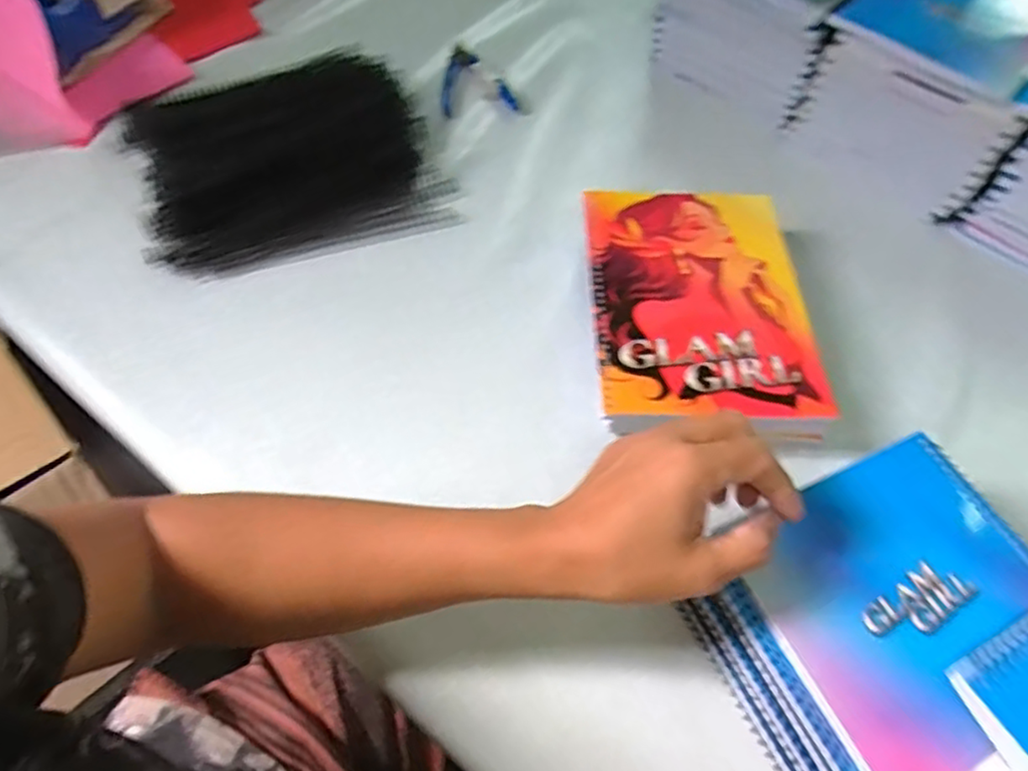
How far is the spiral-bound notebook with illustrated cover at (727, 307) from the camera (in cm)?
46.0
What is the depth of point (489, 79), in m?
0.626
